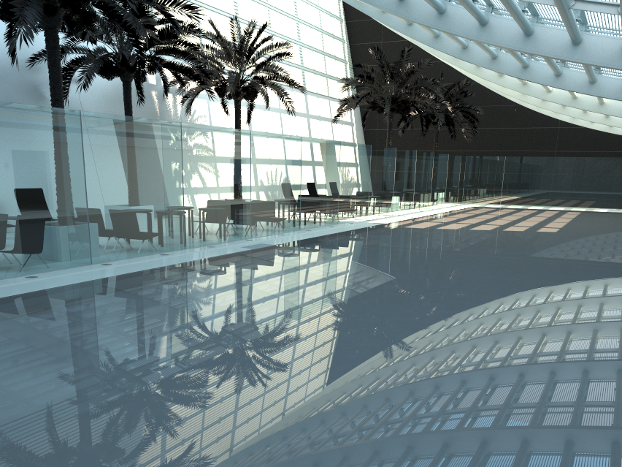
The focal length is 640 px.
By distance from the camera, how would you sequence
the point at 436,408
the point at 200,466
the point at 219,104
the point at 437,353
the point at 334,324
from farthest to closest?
the point at 219,104 > the point at 334,324 > the point at 437,353 > the point at 436,408 > the point at 200,466

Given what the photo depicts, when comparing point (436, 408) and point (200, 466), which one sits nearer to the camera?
point (200, 466)

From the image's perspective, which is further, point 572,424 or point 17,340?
point 17,340

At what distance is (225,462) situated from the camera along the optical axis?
3.81m

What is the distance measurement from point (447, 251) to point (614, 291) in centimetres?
522

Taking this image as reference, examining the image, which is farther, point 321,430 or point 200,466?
point 321,430

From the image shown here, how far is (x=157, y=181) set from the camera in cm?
1334

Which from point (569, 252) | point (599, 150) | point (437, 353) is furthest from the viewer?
point (599, 150)

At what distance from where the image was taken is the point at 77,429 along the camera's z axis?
4.28 m

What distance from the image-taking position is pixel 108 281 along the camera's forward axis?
10.3 m

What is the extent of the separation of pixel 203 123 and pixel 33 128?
15879 millimetres

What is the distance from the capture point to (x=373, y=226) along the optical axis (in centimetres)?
2199

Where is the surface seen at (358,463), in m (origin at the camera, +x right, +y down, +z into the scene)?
(0.31, 1.44, 3.84)

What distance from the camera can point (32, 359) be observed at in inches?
233

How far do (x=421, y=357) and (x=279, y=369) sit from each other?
1.48m

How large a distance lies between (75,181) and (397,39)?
32.5 meters

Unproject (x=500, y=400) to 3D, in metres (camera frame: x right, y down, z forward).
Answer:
(1.55, 1.35, 5.08)

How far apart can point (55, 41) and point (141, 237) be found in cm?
374

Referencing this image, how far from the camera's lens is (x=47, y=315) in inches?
306

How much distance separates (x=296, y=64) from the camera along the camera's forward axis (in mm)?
34798

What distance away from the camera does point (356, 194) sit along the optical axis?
23.2m

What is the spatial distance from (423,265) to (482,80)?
21772mm

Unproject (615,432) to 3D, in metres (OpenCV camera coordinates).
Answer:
(2.20, 1.42, 4.45)
